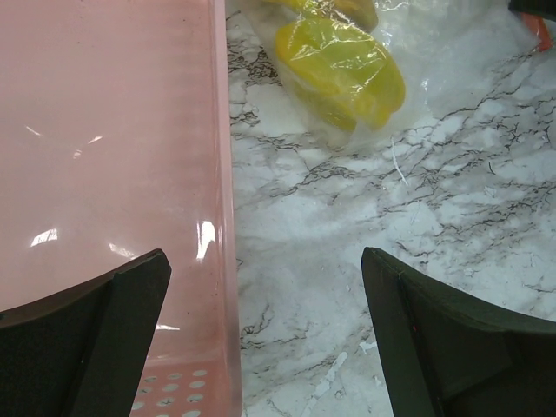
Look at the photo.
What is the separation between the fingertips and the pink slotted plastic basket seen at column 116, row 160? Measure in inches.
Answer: Approx. 5.8 inches
